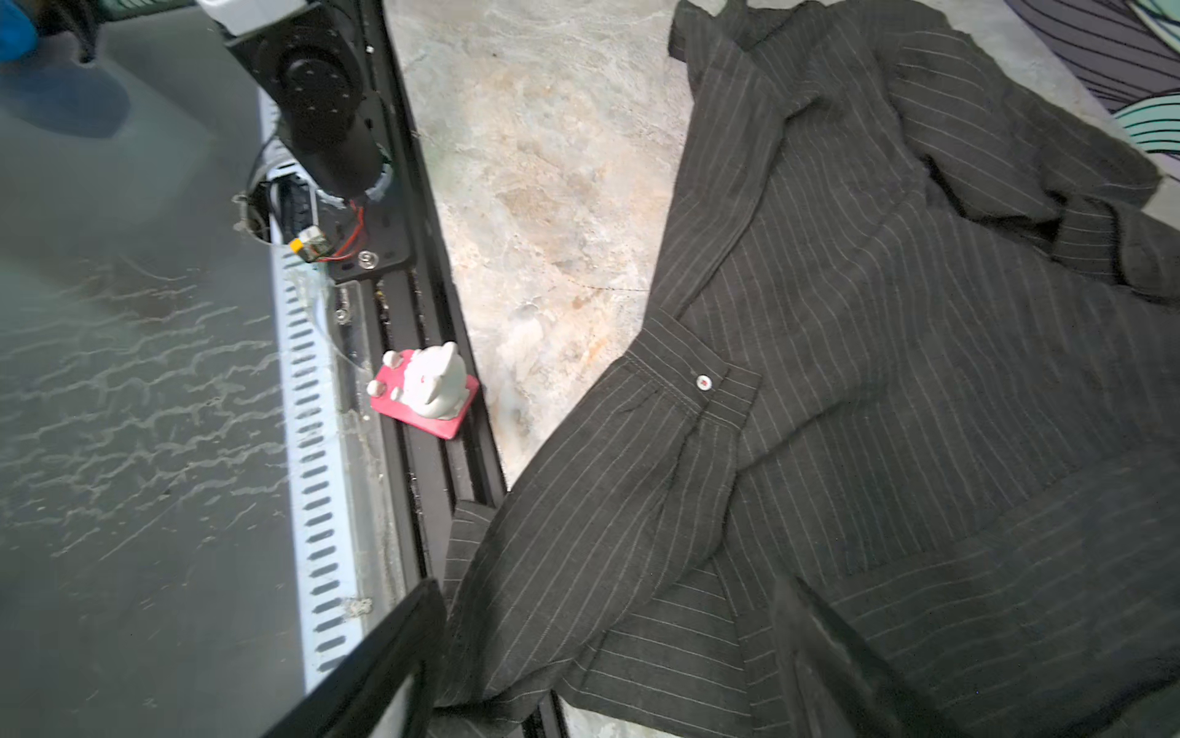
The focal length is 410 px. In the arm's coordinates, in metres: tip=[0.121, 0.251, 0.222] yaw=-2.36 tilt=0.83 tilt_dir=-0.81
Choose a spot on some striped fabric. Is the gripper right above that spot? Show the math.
Striped fabric: pixel (882, 411)
Spot straight below the gripper: (588, 554)
Gap right in the picture ≈ 0.237 m
Gap up in the picture ≈ 0.097 m
Picture right, in the arm's axes = (cos(yaw), sin(yaw)) = (cos(-2.36), sin(-2.36)) = (-0.710, -0.704)
Picture up, in the arm's axes = (-sin(yaw), cos(yaw)) = (0.704, -0.710)
Move = gap right · picture right + gap up · picture up = 0.237 · (-0.710, -0.704) + 0.097 · (0.704, -0.710) = (-0.100, -0.236) m
New position = tip + move = (0.121, 0.251) + (-0.100, -0.236) = (0.021, 0.015) m
Length of the move = √((-0.100)² + (-0.236)²) = 0.256 m
Lined up (within 0.02 m)? 0.256 ≥ 0.02, so no
